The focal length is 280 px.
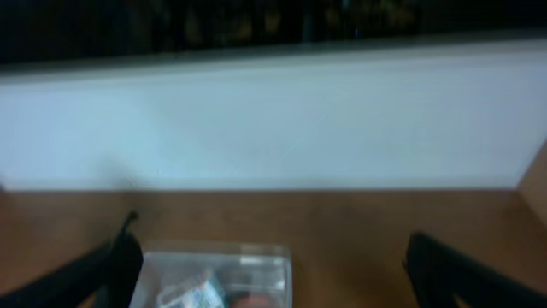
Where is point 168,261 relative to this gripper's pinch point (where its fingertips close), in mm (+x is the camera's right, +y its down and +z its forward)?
(-213, 192, 482)

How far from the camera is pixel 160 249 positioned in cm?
70.5

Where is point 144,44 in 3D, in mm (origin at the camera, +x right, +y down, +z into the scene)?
(-301, -260, 658)

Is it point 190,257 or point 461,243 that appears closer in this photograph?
point 190,257

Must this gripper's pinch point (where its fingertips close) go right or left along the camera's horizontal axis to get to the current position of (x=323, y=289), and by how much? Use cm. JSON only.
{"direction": "right", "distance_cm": 11.1}

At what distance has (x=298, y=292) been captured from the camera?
1.914 feet

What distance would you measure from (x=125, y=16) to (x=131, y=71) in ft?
0.40

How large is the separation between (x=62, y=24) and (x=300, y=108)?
60.1 centimetres

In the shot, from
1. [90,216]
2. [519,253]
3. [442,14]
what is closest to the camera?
[442,14]

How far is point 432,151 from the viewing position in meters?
0.70

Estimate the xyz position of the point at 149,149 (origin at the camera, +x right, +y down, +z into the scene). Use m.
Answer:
(-0.352, -0.010, 0.799)

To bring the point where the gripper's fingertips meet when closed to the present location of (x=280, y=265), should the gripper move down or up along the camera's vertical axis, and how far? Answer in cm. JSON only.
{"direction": "down", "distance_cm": 18.6}

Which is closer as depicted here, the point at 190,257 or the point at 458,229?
the point at 190,257

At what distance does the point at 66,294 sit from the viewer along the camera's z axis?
6.5cm

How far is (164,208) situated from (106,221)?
0.553ft

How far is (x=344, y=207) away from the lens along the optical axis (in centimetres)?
75.3

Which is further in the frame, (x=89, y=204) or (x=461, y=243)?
(x=89, y=204)

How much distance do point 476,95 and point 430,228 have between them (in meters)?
0.32

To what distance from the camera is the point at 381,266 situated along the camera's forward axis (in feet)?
2.00

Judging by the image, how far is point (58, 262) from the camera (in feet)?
2.30

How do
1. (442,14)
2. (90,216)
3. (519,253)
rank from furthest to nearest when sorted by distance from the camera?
(90,216) > (519,253) > (442,14)

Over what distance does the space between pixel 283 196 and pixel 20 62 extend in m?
0.79

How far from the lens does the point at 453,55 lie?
55.4 centimetres

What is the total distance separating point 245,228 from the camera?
28.77 inches

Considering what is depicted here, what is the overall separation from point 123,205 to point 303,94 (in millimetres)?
641

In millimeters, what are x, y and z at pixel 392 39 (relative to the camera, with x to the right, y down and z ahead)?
(259, -241, 587)

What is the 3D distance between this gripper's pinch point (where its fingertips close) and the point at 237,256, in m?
0.50
